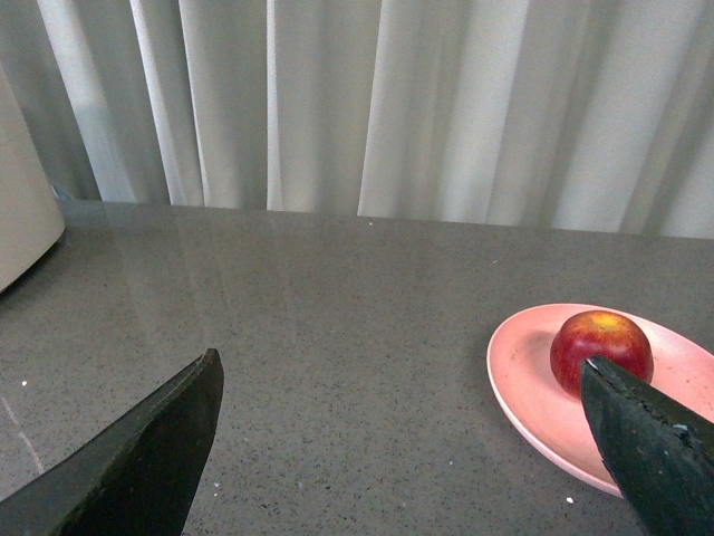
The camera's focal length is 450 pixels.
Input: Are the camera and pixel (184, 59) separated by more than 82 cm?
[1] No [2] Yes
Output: 1
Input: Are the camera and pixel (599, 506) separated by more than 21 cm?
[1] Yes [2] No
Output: 1
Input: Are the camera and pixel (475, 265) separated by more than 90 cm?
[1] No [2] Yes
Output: 1
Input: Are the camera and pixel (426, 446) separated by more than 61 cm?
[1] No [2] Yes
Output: 1
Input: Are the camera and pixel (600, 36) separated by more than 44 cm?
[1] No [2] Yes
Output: 2
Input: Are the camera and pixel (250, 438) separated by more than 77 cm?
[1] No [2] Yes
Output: 1
